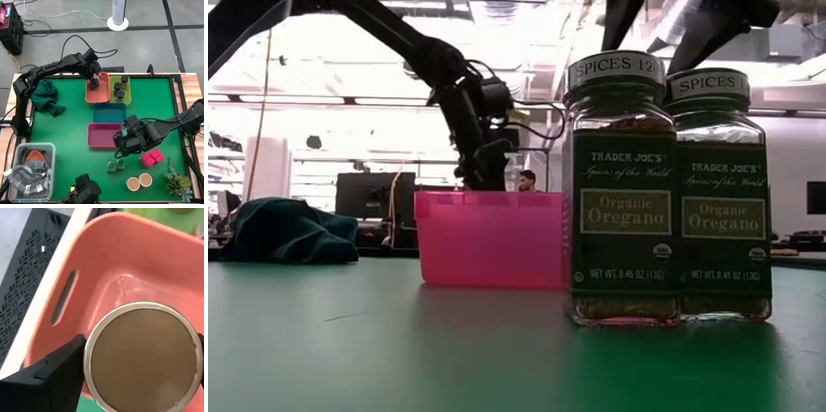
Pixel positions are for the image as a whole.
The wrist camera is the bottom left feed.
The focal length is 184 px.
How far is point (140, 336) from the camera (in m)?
0.09
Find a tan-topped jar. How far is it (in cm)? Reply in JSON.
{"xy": [143, 356], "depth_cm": 9.0}
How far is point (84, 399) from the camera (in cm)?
19.6
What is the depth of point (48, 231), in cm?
47.3
